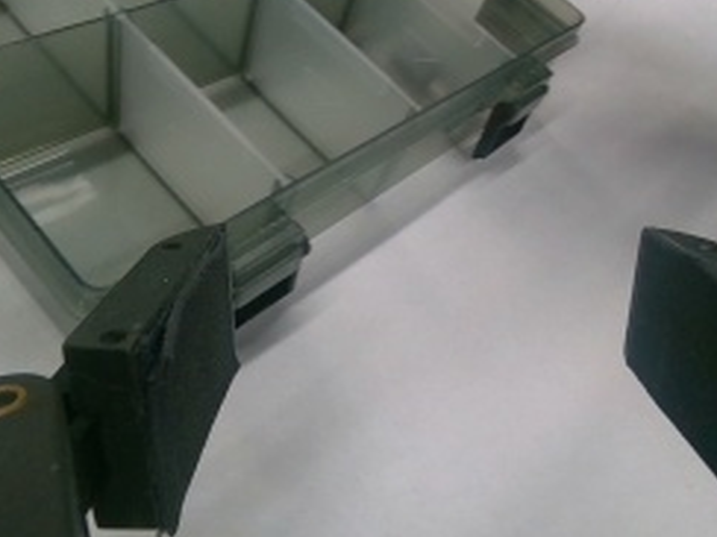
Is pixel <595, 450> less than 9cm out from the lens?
no
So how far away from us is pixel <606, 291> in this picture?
21.6cm
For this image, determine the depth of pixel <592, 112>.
26.9cm
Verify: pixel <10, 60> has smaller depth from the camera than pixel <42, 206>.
yes
